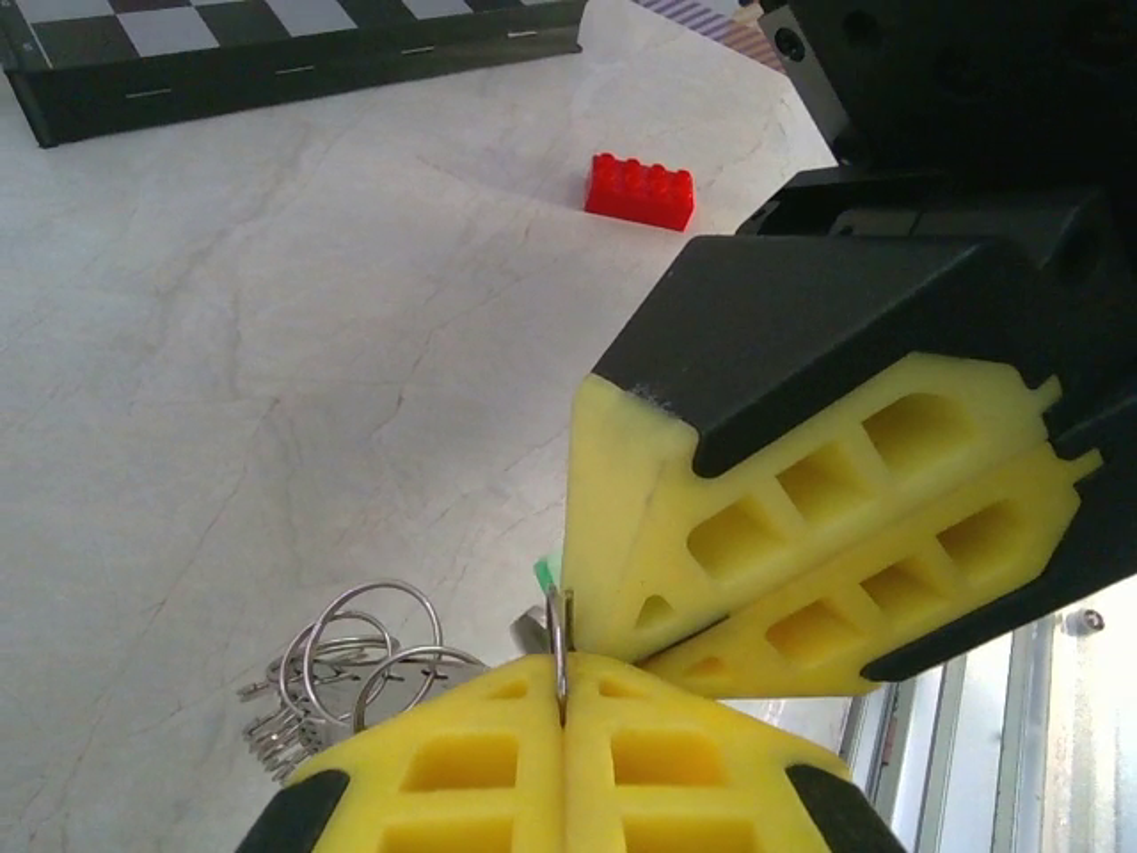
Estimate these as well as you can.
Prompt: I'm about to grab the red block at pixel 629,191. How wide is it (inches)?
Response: 1.3

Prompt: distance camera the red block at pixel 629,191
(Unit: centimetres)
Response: 41.1

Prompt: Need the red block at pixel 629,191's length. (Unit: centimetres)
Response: 6.3

